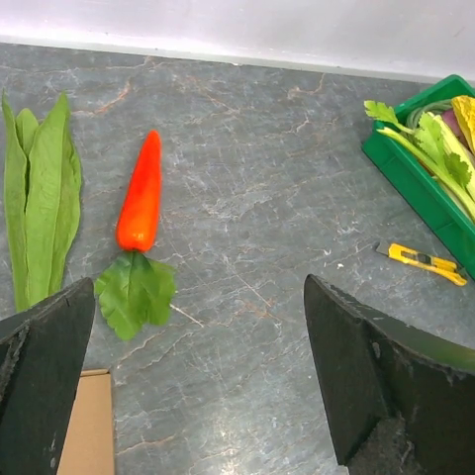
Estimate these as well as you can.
Question: Scanning the photo from the right edge inward, does the long green leaf at (40, 193) show up earlier than the orange carrot at (141, 196)?
Answer: No.

Question: Reading the photo left to right like a line of English text, do you come to the long green leaf at (40, 193) after or before the photo's centre?
Answer: Before.

Question: In a 180-degree rotated copy of this photo, is the gripper to the left of the orange carrot at (141, 196)?
Answer: Yes.

